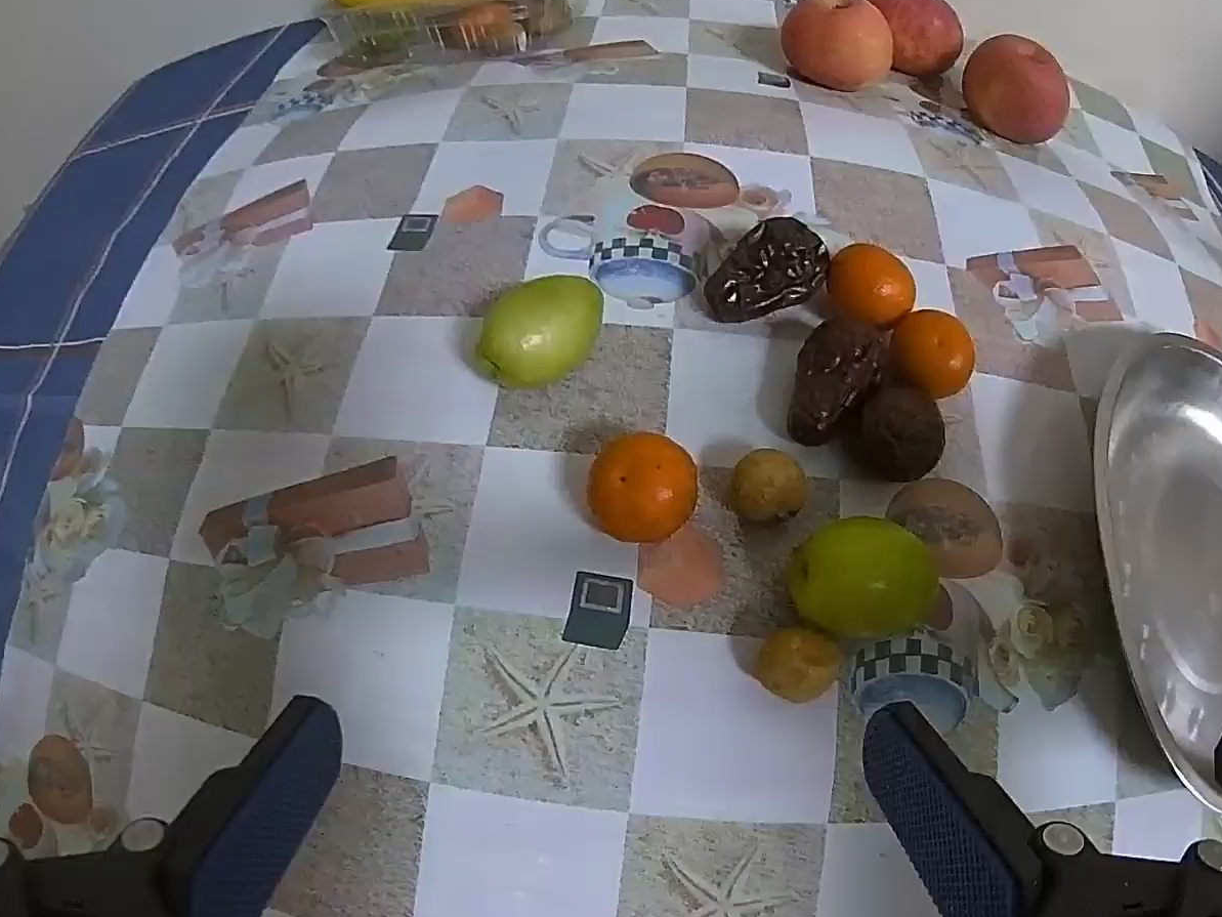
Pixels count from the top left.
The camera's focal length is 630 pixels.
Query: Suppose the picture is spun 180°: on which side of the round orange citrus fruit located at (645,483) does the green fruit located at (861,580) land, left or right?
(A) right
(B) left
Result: (B)
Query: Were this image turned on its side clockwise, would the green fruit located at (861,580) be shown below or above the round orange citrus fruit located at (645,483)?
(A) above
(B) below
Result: (B)
